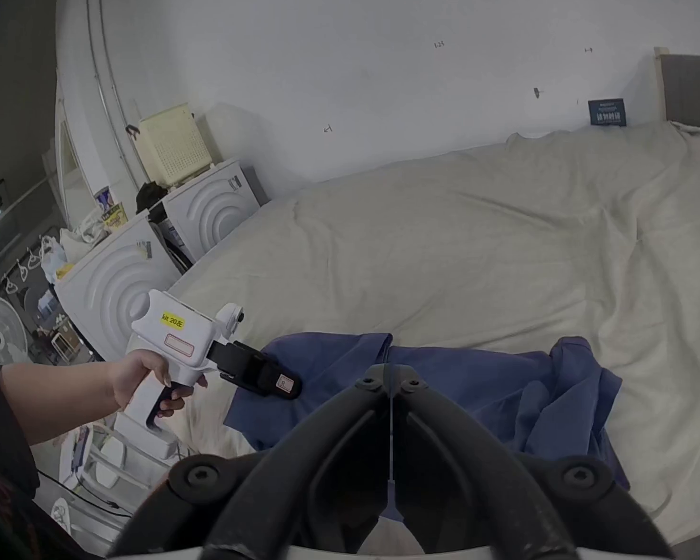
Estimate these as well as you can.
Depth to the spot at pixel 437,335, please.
0.326 m
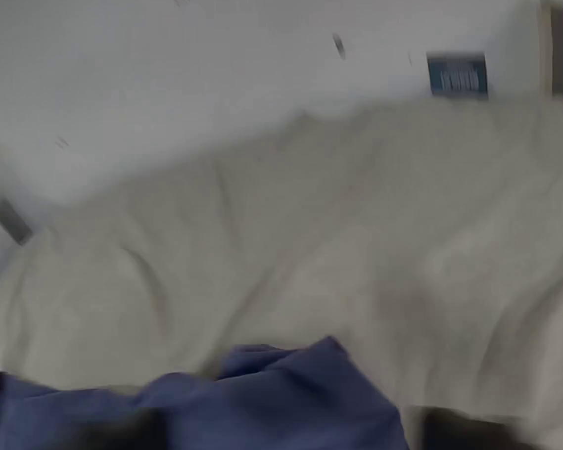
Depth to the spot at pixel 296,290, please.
0.248 m
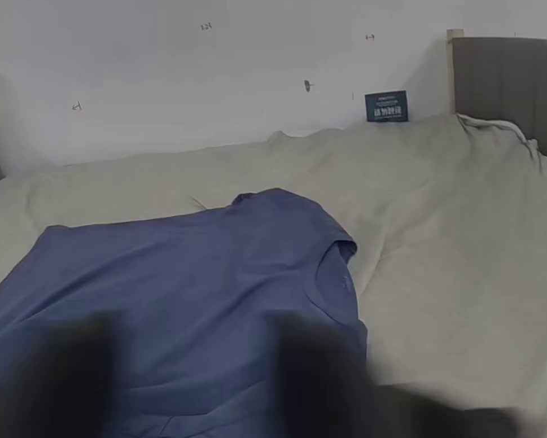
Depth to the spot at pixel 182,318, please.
0.402 m
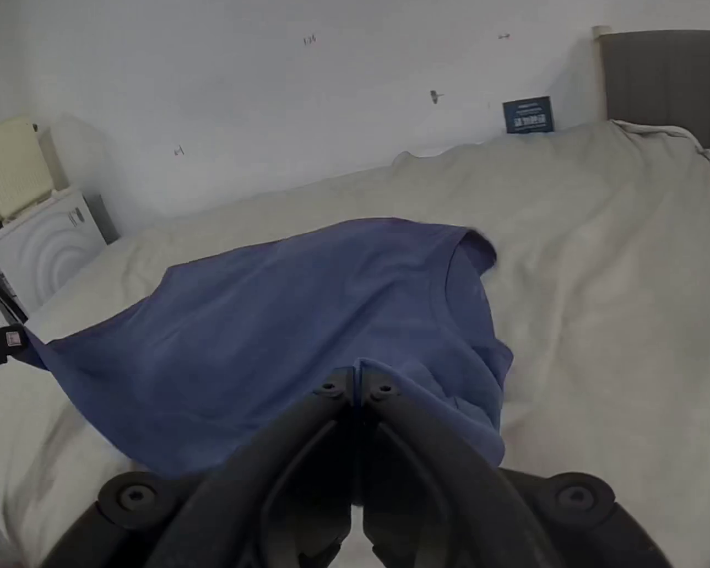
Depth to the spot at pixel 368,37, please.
0.750 m
